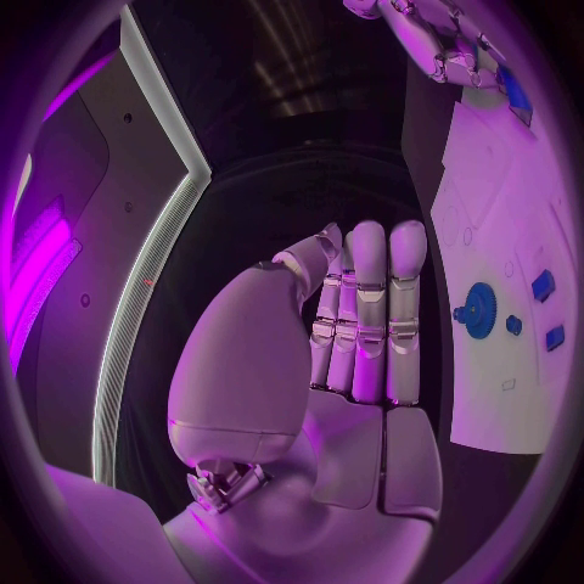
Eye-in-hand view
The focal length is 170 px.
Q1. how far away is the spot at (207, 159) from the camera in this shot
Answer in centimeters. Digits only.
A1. 142.7

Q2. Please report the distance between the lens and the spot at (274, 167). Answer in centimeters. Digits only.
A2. 99.0

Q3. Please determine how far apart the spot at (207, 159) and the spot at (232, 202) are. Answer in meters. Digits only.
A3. 0.929

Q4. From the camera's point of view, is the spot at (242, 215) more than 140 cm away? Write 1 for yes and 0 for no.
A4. 0

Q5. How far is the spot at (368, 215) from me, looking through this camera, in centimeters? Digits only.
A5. 58.7

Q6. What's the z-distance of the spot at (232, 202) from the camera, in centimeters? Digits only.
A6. 102.4

